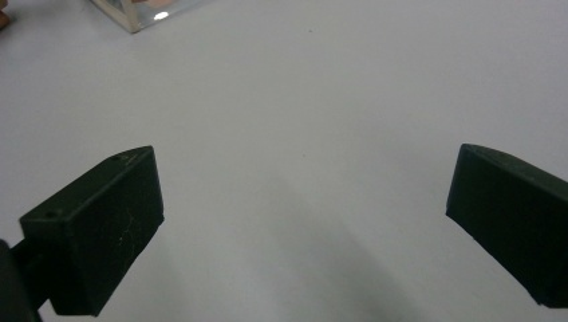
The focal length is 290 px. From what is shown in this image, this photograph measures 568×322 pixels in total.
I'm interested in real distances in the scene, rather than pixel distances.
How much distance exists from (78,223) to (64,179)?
17.9 cm

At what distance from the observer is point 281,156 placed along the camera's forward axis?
189 millimetres

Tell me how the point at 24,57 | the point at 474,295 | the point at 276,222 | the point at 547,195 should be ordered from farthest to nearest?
the point at 24,57
the point at 276,222
the point at 474,295
the point at 547,195

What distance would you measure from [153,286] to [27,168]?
14.7 centimetres

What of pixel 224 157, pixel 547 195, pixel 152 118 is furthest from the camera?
pixel 152 118

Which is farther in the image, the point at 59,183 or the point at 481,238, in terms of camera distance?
the point at 59,183

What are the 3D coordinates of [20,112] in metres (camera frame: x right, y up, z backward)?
(-0.230, 0.043, -0.253)

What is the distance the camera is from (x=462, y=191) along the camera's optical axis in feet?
0.28

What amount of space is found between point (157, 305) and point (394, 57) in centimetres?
24.0

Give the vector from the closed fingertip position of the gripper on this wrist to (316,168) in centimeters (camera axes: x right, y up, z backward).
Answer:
(1.2, 0.2, -6.7)

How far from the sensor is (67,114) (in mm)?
243

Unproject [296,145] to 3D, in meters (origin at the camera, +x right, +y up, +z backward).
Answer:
(0.009, 0.010, -0.193)

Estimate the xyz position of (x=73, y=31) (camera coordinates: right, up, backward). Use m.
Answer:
(-0.248, 0.152, -0.340)

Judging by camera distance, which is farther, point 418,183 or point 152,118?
point 152,118

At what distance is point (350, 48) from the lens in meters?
0.25

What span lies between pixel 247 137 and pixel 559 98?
209 mm

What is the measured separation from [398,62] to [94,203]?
0.24 meters

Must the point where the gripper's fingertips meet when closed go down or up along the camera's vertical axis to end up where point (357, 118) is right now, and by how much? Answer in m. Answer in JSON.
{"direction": "up", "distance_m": 0.036}

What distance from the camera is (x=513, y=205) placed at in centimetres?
7.0

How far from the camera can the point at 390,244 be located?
0.14 metres

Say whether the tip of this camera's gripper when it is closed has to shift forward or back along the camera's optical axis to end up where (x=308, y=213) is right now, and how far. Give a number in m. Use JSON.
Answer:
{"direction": "forward", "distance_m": 0.049}

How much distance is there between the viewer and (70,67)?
28.9 cm

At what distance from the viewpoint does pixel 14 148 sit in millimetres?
224

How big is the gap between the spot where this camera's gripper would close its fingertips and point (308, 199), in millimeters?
57

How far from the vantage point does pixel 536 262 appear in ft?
0.22
